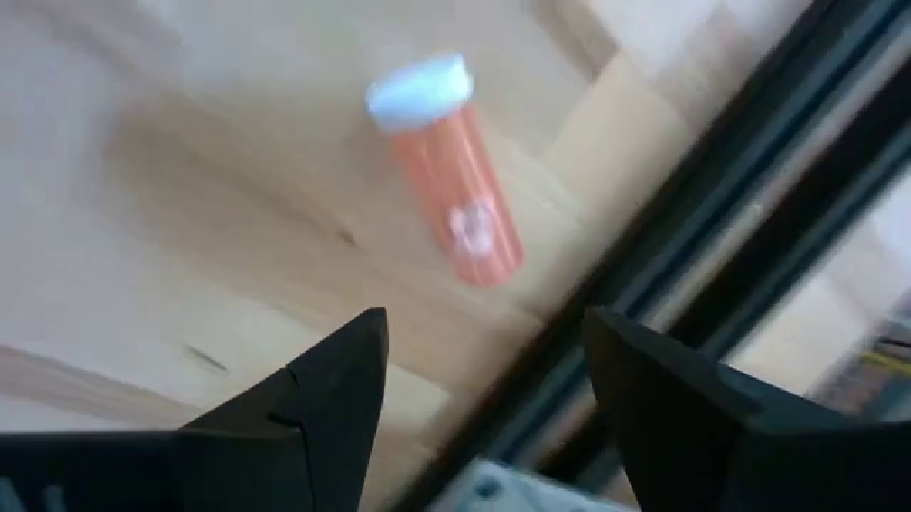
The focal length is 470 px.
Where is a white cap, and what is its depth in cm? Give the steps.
Location: (422, 93)
Edge pixels: (370, 112), (470, 76)
Span in the image = sqrt((470 - 370)^2 + (112 - 76)^2) = 106 px
Real span: about 3.0 cm
Distance from the camera = focal length * real span / span in the image = 470 * 3.0 / 106 = 13.3 cm
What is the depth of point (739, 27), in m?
0.15
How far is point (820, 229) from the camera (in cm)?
17.9
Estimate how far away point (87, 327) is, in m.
0.13
